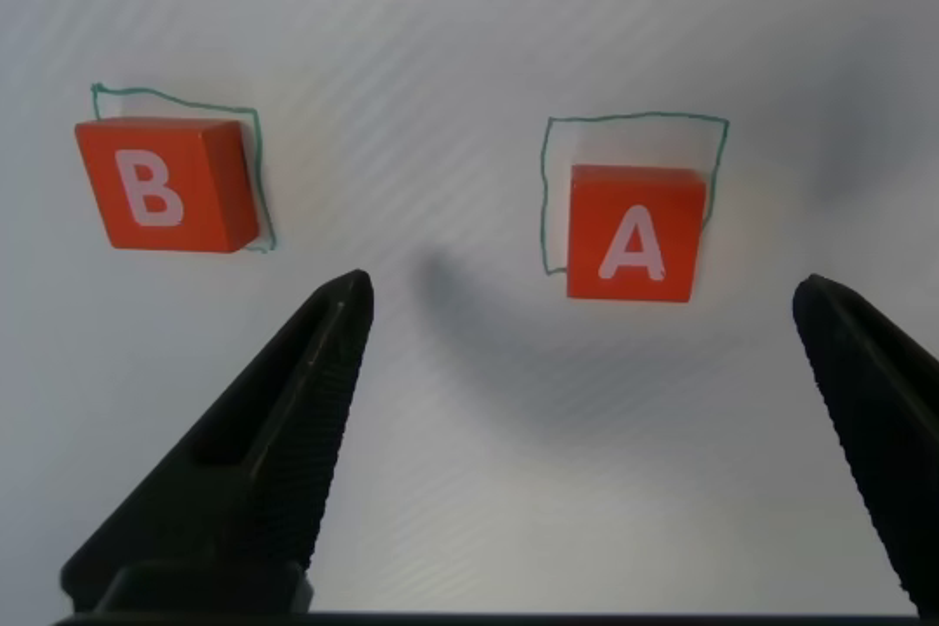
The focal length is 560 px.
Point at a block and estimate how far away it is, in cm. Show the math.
Location: (166, 162)
Opposite edges: (166, 119), (166, 249)
Size in pixels = 249 − 119 = 130 px
True size ≈ 3.0 cm
Depth = focal length × true size / size in pixels = 560 × 3.0 / 130 = 12.9 cm
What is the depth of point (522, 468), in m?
0.177
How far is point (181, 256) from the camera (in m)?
0.150
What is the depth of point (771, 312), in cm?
14.9
